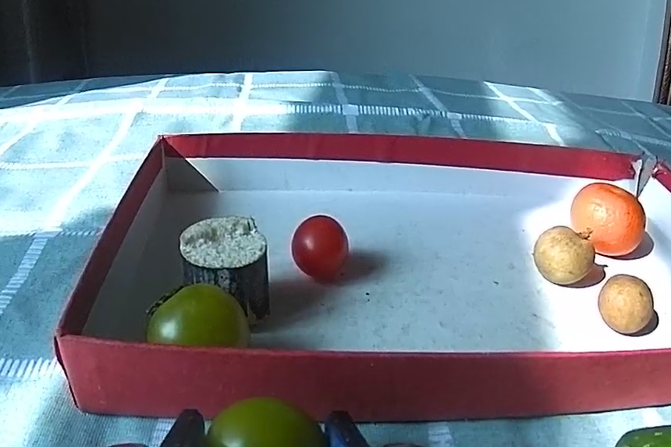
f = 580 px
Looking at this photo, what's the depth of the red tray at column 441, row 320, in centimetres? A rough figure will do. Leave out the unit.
24
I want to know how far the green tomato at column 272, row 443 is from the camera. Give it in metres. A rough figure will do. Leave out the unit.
0.13
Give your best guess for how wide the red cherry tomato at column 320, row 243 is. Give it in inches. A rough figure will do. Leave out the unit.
1
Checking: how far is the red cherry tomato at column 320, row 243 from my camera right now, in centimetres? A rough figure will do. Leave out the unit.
25
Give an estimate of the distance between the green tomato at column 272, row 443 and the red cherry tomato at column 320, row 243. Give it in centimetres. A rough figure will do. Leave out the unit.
13
